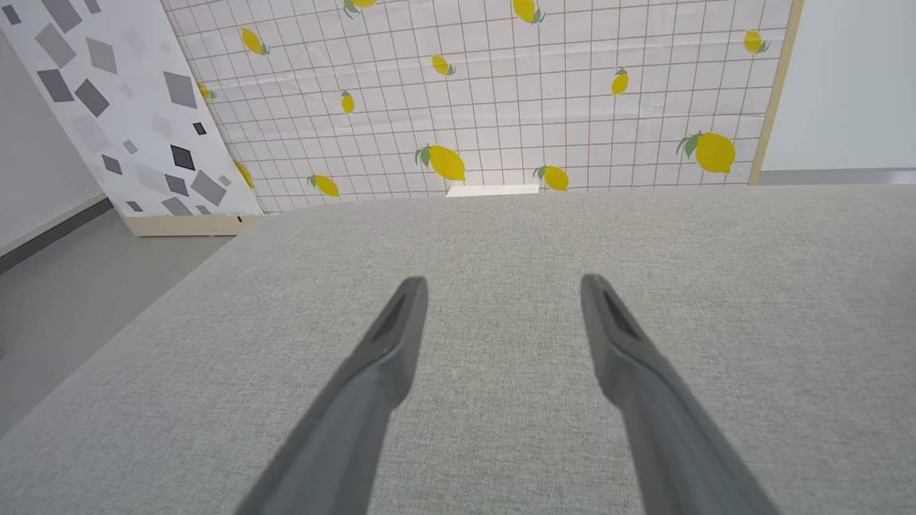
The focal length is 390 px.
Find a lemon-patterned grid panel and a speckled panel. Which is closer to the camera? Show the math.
Lemon-patterned grid panel: at (490, 85), depth: about 80.1 cm
Speckled panel: at (117, 100), depth: about 96.6 cm
Compare the depths: 80.1 < 96.6
Closer: lemon-patterned grid panel
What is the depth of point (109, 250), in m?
1.244
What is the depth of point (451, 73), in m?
0.800
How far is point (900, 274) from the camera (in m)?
0.231
